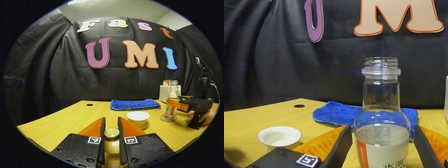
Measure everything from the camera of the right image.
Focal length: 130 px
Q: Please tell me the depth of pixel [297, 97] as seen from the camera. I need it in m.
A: 0.922 metres.
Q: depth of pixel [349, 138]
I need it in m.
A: 0.139 metres.
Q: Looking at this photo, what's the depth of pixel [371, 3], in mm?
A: 524 millimetres.
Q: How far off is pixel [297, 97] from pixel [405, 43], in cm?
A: 81.9 centimetres.
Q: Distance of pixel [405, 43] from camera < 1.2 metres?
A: Yes.
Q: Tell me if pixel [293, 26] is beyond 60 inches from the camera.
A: No.
